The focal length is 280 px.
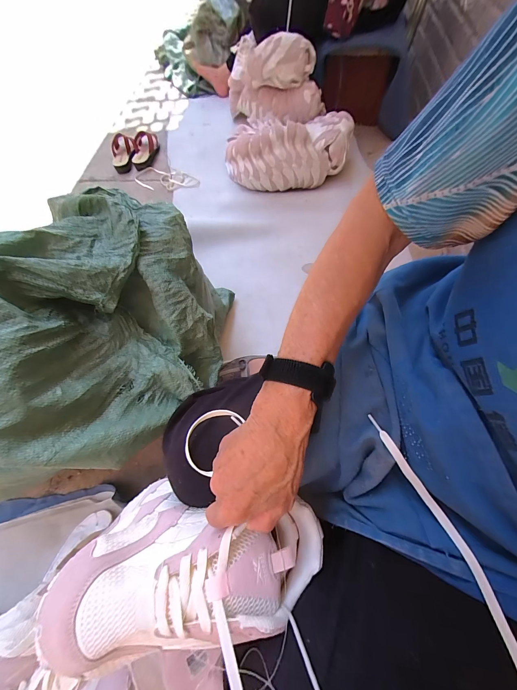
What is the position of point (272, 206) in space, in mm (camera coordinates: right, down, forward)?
(51, -522, 1050)

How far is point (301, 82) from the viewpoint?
1124mm

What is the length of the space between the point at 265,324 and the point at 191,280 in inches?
13.43

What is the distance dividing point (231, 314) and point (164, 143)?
1033mm

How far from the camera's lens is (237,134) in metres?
1.123

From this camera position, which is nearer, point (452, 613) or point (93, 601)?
point (93, 601)

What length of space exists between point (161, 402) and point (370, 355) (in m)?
0.364

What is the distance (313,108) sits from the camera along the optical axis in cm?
117.2

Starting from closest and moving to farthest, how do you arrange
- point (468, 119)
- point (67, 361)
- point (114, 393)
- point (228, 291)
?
point (468, 119) < point (67, 361) < point (114, 393) < point (228, 291)

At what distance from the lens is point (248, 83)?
4.110 feet

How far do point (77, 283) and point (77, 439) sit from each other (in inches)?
9.32

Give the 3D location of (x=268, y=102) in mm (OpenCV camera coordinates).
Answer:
(45, -1039, 1196)

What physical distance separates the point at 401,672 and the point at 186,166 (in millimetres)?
1534

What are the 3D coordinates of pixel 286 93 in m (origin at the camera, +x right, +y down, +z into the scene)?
(0.116, -1.029, 1.142)

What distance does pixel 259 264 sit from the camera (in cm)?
94.3

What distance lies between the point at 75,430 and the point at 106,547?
6.95 inches

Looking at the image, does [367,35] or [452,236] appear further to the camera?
[367,35]

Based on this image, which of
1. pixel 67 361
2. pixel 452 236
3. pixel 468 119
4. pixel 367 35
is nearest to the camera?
pixel 468 119

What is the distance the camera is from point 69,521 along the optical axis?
60.0 centimetres

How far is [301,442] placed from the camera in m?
0.222

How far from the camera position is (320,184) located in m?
1.083

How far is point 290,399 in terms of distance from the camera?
0.221m

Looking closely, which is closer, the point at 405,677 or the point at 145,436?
the point at 405,677
